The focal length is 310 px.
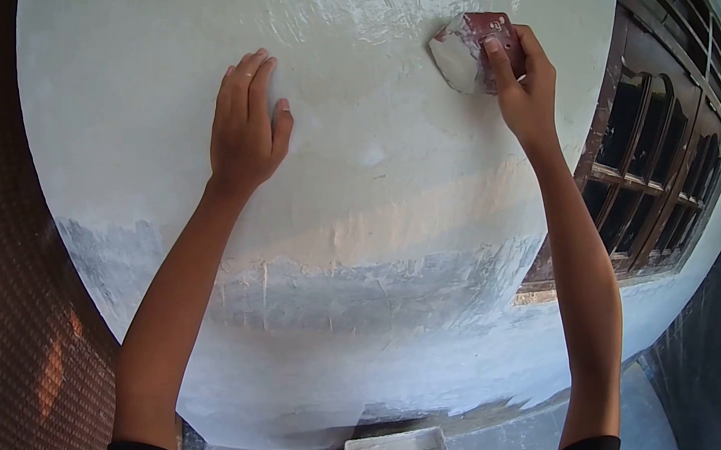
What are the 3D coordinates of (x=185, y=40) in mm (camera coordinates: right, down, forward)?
(-190, -201, 253)

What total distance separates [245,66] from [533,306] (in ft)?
2.33

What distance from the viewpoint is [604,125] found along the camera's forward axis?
410 millimetres

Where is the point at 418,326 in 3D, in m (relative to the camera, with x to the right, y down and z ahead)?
(0.117, 0.203, 0.590)

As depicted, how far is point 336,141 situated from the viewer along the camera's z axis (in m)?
0.35

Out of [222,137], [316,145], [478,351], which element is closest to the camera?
[222,137]

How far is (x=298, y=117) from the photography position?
1.083 feet

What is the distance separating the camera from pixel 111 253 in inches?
16.12

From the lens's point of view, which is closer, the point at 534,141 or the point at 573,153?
the point at 534,141

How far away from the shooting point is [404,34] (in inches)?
11.34

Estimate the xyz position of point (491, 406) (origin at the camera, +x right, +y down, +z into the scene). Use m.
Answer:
(0.560, 0.771, 1.056)

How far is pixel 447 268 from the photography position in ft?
1.64

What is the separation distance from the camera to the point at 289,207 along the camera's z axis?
15.67 inches

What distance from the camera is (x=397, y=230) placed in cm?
44.3

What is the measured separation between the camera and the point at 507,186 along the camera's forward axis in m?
0.42

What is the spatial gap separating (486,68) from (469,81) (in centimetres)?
2.9

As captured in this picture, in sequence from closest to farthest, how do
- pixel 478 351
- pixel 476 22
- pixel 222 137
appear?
pixel 476 22 < pixel 222 137 < pixel 478 351

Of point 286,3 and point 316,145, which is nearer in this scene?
point 286,3

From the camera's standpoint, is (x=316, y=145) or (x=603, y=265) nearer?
(x=603, y=265)

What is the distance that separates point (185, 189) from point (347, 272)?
0.27m

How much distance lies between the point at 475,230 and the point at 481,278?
119mm

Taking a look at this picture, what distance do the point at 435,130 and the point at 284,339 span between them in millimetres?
479

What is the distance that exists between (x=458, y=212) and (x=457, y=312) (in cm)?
24.3
